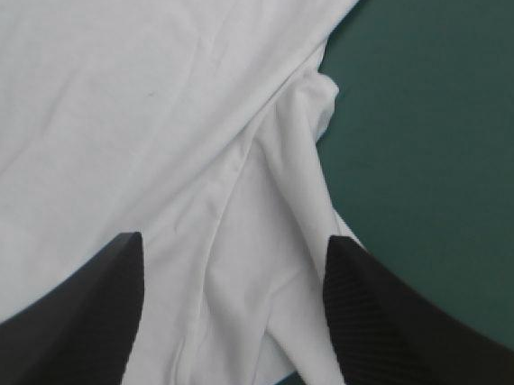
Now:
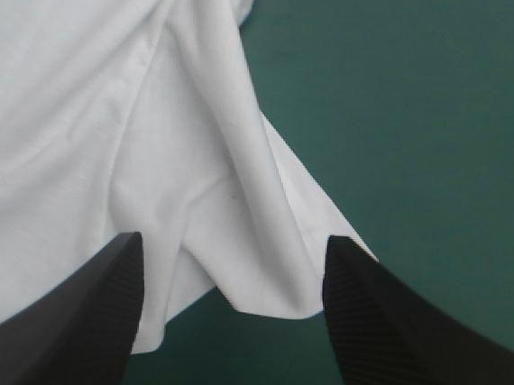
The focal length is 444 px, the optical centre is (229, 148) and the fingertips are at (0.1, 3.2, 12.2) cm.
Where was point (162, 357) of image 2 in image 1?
out of view
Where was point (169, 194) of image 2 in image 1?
[256, 282]
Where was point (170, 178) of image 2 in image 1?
[257, 269]
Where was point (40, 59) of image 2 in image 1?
[154, 164]
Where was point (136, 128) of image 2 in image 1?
[229, 223]
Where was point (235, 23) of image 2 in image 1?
[313, 142]
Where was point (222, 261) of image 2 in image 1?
[302, 348]
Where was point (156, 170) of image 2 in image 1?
[245, 261]
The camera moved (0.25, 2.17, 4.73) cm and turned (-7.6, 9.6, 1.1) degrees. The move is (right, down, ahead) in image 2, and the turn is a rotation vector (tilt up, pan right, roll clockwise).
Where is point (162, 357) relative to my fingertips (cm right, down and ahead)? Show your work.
Same point in image 1: out of view, so can't triangulate
Depth ~ 24.0 cm
Right of the camera = (x - centre x) * depth / focal length = (162 - 229) * 24.0 / 444 = -3.6 cm
Down from the camera = (y - centre y) * depth / focal length = (357 - 148) * 24.0 / 444 = 11.3 cm
From the fingertips = (right, down, depth) - fingertips = (-3.6, 11.3, 24.0) - (0.1, 3.2, 12.2) = (-3.7, 8.1, 11.8) cm
Between the fingers? no
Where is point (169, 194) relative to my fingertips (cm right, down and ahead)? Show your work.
Same point in image 1: (256, 282)
Lens distortion: small
Corrected for the turn = (256, 282) rotated by (7.6, -9.6, -1.1) degrees = (184, 220)
Shift in y = 220 - 194 = 26 px
Pixels from centre = 220 - 148 = 72 px
Depth = (focal length * move down - pixels from centre * move ahead) / shift = (444 * 2.17 - 72 * 4.73) / 26 = (963.48 - 340.56) / 26 = 622.92 / 26 = 24.0 cm
Right of the camera = (x - centre x) * depth / focal length = (169 - 229) * 24.0 / 444 = -3.2 cm
Down from the camera = (y - centre y) * depth / focal length = (194 - 148) * 24.0 / 444 = 2.5 cm
From the fingertips = (right, down, depth) - fingertips = (-3.2, 2.5, 24.0) - (0.1, 3.2, 12.2) = (-3.3, -0.7, 11.8) cm
Between the fingers? no
